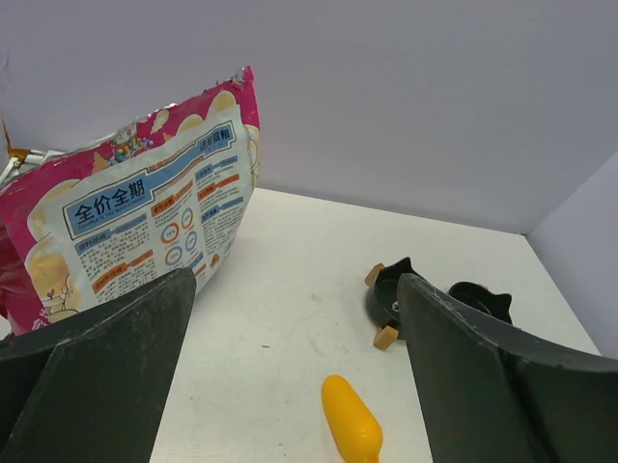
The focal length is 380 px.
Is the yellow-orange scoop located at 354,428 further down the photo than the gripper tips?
Yes.
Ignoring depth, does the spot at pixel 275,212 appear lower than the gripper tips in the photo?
No.
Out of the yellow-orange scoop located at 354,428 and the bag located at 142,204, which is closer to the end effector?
The bag.
